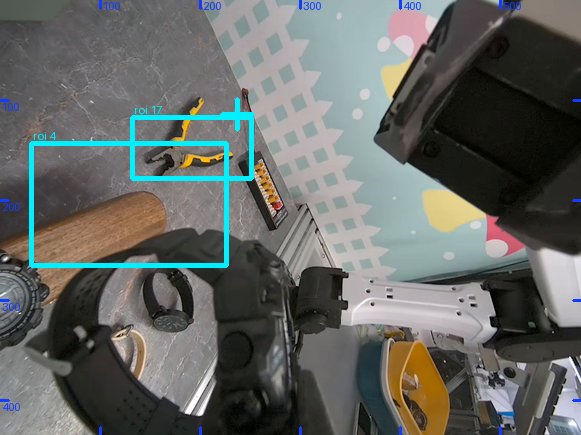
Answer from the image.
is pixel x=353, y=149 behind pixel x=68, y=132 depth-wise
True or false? true
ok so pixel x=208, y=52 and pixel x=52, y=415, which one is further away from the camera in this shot Pixel x=208, y=52, I'd say.
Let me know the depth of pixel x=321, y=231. Maybe 0.787 meters.
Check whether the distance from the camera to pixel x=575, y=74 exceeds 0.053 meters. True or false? true
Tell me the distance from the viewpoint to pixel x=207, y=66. Depth: 0.548 meters.
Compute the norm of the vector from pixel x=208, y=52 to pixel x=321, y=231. About 0.467 meters.
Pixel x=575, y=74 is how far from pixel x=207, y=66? Close to 0.543 meters.
